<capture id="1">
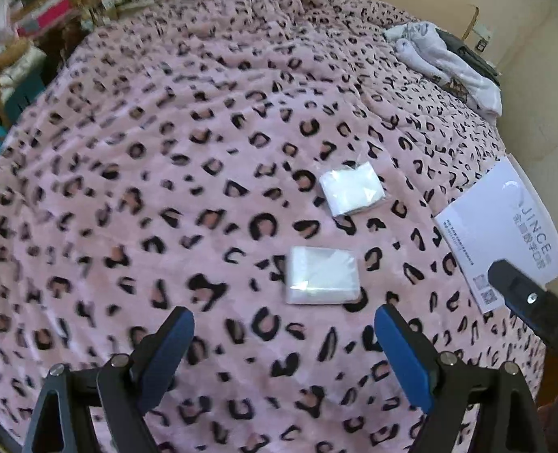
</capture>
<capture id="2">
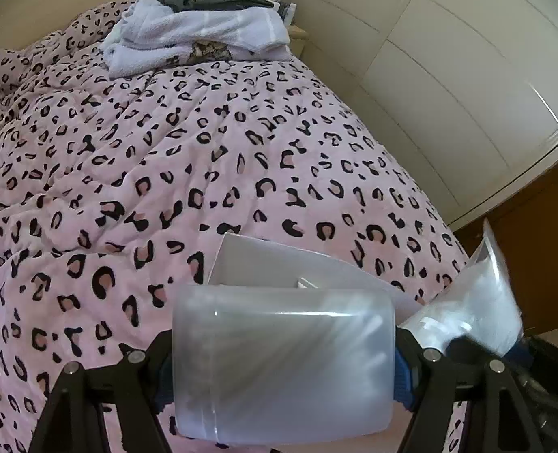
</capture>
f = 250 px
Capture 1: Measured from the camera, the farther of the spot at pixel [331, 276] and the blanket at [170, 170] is the blanket at [170, 170].
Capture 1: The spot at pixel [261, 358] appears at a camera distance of 10in.
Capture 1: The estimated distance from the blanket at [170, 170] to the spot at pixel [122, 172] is 3in.
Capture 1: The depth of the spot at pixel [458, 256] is 13in.
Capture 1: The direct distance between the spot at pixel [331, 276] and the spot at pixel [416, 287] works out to 6in.
